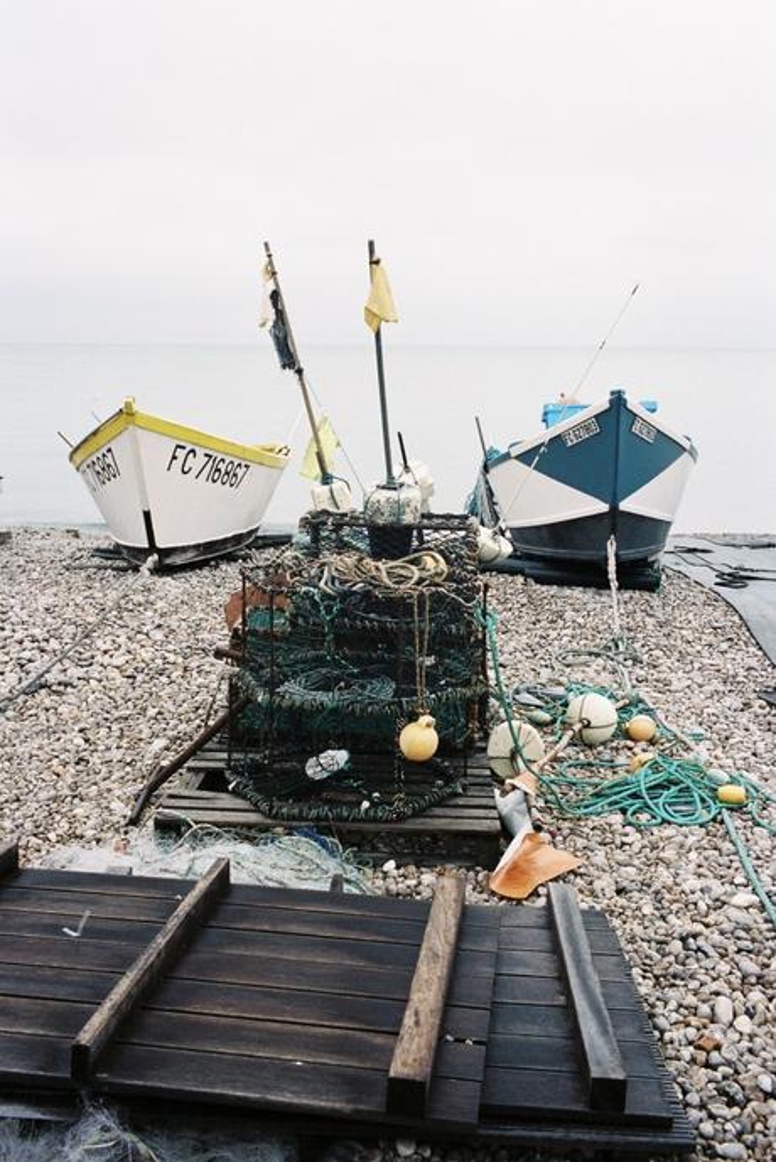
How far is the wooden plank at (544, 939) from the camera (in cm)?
342.1
